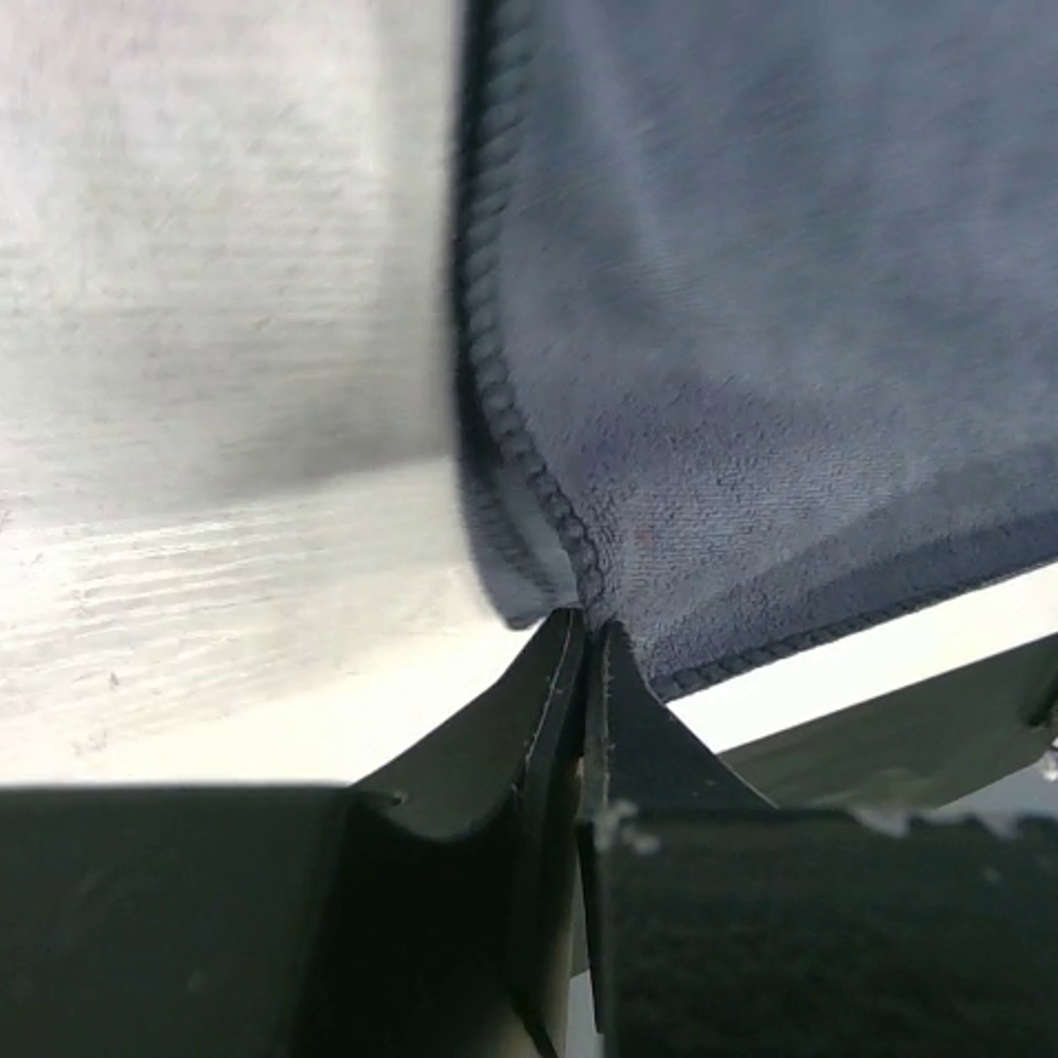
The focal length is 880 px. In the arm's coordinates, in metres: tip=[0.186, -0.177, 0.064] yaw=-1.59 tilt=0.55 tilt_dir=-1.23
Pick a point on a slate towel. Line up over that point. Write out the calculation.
Slate towel: at (875, 304)
Going straight down, the gripper lands at: (476, 484)
Error right in the image ~ 0.098 m
Error up in the image ~ 0.021 m
Image right, in the arm's axes = (cos(yaw), sin(yaw)) = (cos(-1.59), sin(-1.59)) = (-0.019, -1.000)
Image up, in the arm's axes = (-sin(yaw), cos(yaw)) = (1.000, -0.019)
Move = error right * image right + error up * image up = 0.098 * (-0.019, -1.000) + 0.021 * (1.000, -0.019) = (0.019, -0.098) m
Target = tip + move = (0.186, -0.177) + (0.019, -0.098) = (0.205, -0.275) m
Distance to move = sqrt(0.019**2 + (-0.098)**2) = 0.100 m
Lined up before the move (within 0.02 m)? 0.100 >= 0.02, so no
